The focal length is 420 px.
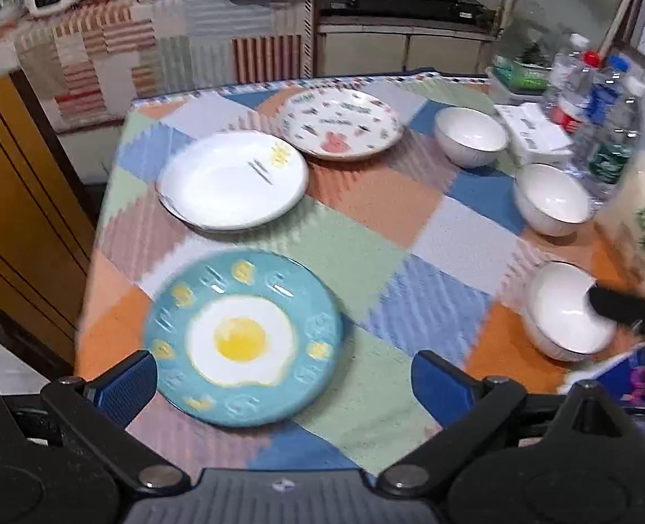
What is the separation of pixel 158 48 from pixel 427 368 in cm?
149.2

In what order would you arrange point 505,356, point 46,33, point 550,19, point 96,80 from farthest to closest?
1. point 96,80
2. point 46,33
3. point 550,19
4. point 505,356

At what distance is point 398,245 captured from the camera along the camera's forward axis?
0.519 meters

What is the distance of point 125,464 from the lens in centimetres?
6.1

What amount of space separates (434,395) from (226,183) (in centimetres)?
49.8

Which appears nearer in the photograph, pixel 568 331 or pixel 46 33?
pixel 568 331

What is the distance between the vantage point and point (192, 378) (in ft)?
1.278

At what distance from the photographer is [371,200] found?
566 millimetres

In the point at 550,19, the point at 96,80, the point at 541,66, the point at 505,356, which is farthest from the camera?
the point at 96,80

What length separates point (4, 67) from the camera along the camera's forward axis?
1.094 meters

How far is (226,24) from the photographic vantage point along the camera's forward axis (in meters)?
1.246

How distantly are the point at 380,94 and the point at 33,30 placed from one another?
128.1 centimetres

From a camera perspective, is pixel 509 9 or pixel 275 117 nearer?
pixel 275 117

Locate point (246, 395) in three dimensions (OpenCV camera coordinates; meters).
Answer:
(-0.071, 0.128, 0.385)

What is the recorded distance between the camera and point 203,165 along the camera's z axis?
1.900 ft

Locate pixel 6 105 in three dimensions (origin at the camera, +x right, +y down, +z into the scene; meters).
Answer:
(-0.512, -0.260, 0.508)

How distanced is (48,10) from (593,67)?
1.708 metres

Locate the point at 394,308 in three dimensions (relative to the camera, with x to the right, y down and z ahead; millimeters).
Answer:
(80, 51, 462)

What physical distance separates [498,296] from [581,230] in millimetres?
217

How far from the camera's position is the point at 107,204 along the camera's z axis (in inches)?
21.57

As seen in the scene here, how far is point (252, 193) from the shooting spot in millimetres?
560

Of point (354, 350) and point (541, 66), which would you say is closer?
point (354, 350)

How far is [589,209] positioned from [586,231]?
68mm
